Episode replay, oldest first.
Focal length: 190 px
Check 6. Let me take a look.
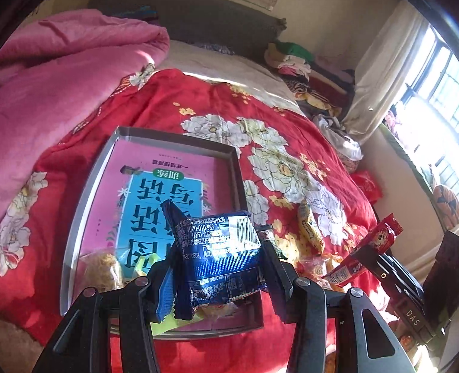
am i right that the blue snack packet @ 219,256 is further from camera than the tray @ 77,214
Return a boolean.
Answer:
False
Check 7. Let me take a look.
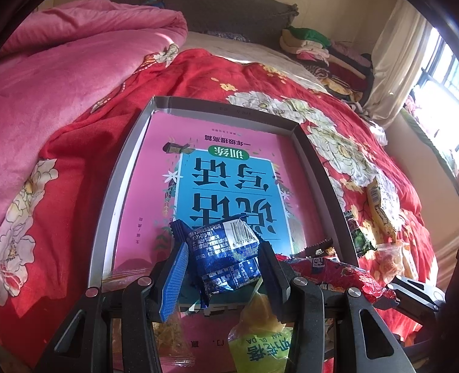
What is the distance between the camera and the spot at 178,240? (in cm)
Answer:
~13 cm.
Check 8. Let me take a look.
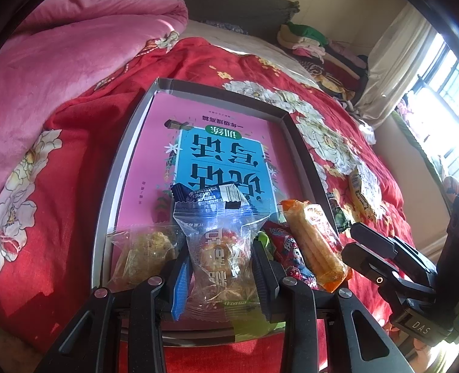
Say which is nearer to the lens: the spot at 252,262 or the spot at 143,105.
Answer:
The spot at 252,262.
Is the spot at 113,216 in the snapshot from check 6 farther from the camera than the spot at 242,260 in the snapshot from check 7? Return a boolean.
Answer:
True
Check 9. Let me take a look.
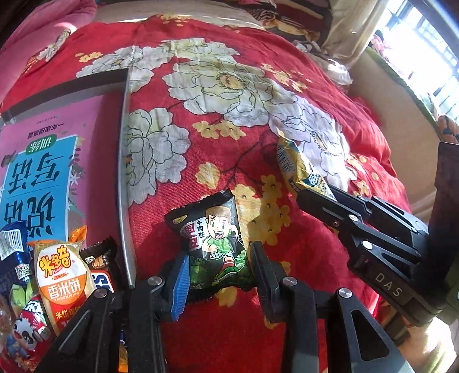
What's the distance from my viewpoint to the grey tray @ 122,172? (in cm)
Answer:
~12 cm.
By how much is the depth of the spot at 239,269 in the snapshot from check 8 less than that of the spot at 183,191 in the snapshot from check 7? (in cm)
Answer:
8 cm.
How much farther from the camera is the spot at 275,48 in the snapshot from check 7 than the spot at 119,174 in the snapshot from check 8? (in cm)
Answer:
134 cm.
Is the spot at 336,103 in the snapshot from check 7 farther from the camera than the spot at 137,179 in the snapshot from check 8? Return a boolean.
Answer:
True
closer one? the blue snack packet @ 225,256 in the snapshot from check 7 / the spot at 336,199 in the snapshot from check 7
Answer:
The blue snack packet @ 225,256 in the snapshot from check 7.
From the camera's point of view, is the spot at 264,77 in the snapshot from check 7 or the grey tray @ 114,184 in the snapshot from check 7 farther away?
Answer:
The spot at 264,77 in the snapshot from check 7.
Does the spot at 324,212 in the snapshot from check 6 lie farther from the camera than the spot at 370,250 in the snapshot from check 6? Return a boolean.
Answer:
True
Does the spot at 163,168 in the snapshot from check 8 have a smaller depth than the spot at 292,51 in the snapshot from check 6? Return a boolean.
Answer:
True
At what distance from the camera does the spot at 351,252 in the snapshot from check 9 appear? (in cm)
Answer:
~9 cm.
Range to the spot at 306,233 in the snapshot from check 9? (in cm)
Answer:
~16 cm.
